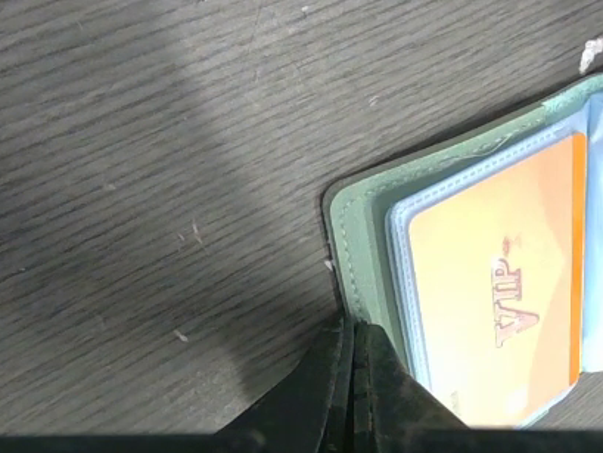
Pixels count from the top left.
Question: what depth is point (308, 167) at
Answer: The camera is separated from point (308, 167) by 12.8 cm.

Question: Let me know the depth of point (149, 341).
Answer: The distance from the camera to point (149, 341) is 12.8 cm.

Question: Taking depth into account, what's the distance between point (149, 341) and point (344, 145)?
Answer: The straight-line distance between point (149, 341) and point (344, 145) is 5.5 cm.

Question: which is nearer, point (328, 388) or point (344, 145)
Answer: Weighing point (328, 388) against point (344, 145) for camera distance, the nearer is point (328, 388).

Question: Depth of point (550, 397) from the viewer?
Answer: Point (550, 397) has a depth from the camera of 18.5 cm.

